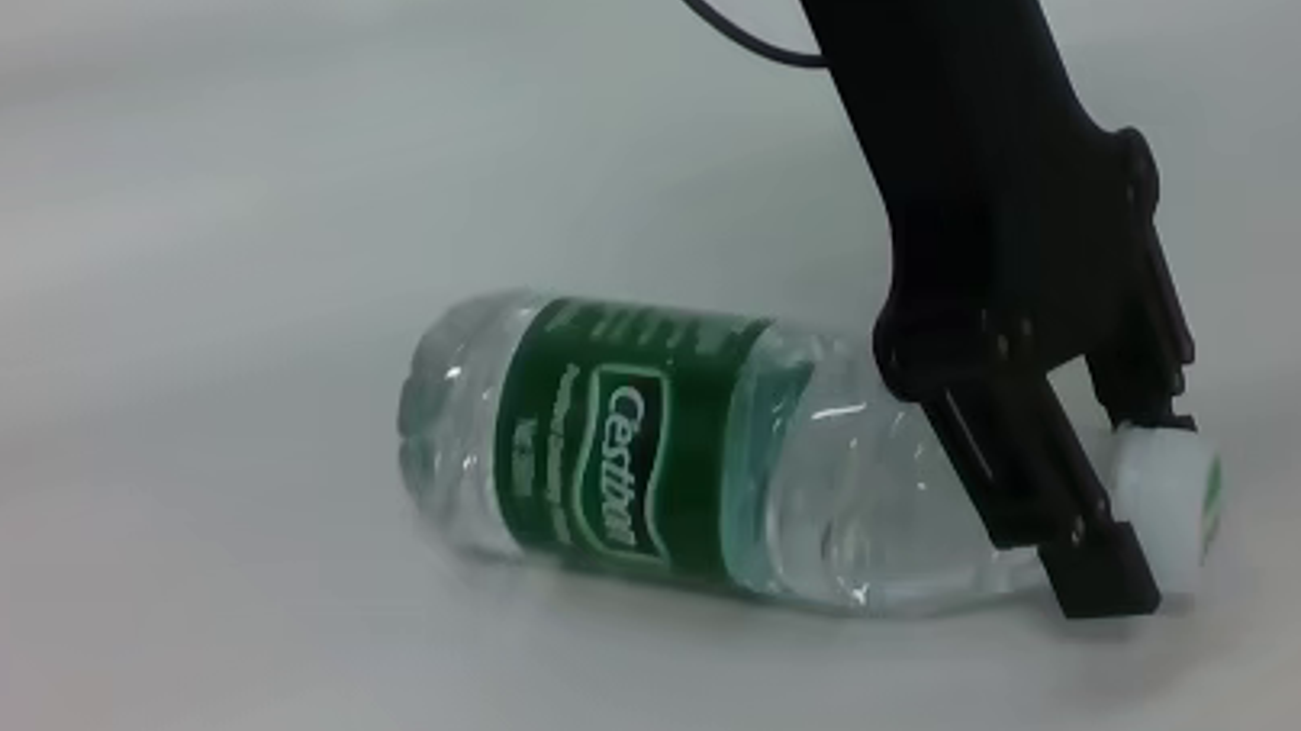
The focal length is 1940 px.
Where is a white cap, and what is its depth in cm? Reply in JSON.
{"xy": [1177, 491], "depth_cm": 39.6}
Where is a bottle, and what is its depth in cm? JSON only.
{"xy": [664, 458], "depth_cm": 40.9}
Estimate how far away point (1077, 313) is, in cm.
36.1
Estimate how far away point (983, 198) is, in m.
0.348
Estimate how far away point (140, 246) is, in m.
0.617
